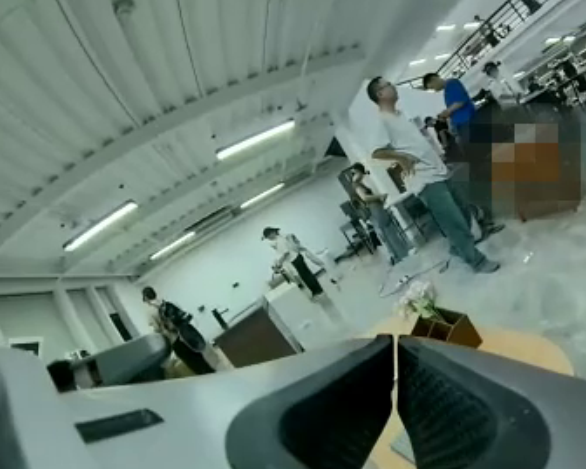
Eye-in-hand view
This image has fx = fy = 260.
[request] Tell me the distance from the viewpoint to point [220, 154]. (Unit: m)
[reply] Point [220, 154] lies at roughly 3.64 m from the camera.
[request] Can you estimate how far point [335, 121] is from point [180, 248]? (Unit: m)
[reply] The straight-line distance between point [180, 248] and point [335, 121] is 4.12 m.
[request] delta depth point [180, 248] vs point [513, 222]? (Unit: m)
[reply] The extra depth of point [180, 248] over point [513, 222] is 3.89 m.
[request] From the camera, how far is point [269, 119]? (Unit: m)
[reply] Point [269, 119] lies at roughly 4.09 m from the camera.
